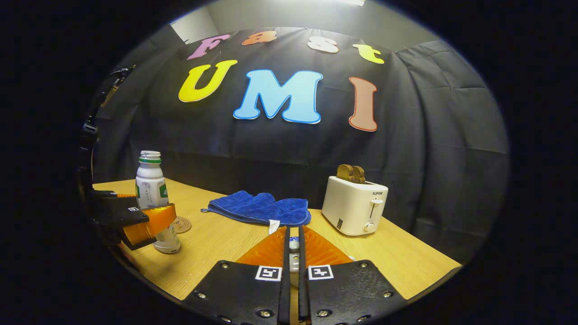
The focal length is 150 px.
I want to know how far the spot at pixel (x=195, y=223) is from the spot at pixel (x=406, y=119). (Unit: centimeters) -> 93.3 cm
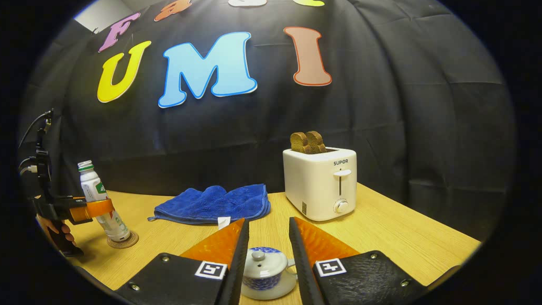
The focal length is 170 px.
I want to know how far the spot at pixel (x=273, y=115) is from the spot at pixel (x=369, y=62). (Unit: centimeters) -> 46.2 cm
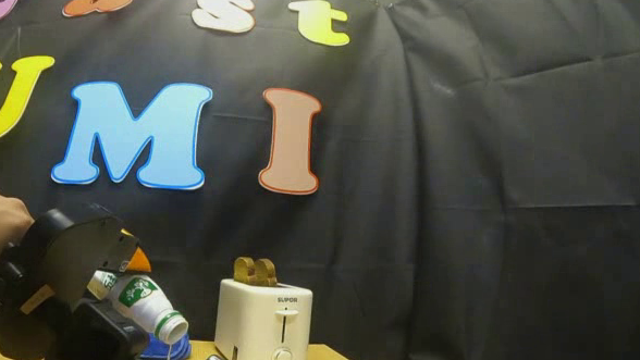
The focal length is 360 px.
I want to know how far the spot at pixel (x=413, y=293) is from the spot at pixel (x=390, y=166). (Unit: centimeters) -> 35.4 cm
